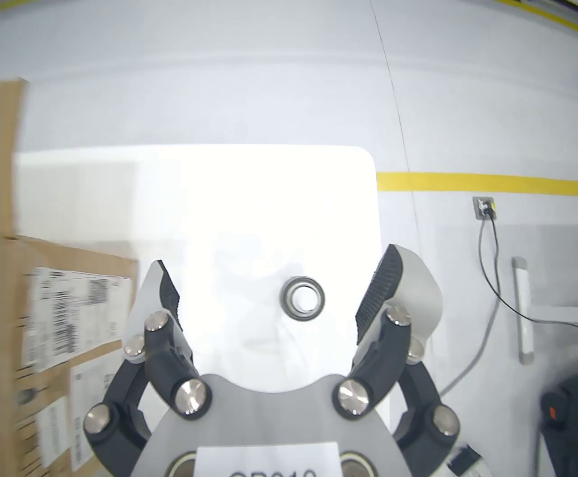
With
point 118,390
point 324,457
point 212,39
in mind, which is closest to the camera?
point 324,457

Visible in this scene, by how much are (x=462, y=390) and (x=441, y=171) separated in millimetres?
956

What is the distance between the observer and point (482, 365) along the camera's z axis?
2.827 ft

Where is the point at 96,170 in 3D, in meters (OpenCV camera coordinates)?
(-0.276, -0.105, 0.314)

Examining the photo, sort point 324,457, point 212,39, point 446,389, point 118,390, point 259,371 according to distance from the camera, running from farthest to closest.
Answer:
1. point 212,39
2. point 446,389
3. point 259,371
4. point 118,390
5. point 324,457

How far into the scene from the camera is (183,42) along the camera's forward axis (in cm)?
108.7

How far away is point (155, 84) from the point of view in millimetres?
1011

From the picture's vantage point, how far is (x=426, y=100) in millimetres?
1090

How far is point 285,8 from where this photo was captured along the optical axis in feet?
3.917

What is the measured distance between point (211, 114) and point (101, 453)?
116.1 centimetres

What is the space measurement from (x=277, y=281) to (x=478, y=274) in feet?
3.573

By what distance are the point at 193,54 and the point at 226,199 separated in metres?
1.239

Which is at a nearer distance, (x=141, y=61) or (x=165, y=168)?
(x=165, y=168)

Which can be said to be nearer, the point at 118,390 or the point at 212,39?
the point at 118,390

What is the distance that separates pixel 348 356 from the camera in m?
0.289

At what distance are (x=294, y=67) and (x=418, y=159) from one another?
787 mm

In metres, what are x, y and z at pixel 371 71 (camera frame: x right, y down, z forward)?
(0.483, -0.910, 1.107)

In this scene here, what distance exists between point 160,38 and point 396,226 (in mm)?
1570

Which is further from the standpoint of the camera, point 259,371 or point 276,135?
point 276,135

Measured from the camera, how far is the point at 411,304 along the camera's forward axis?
0.251 ft

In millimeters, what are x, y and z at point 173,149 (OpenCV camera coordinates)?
(-163, -135, 321)

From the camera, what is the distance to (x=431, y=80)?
1.123 metres

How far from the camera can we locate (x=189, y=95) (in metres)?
1.004
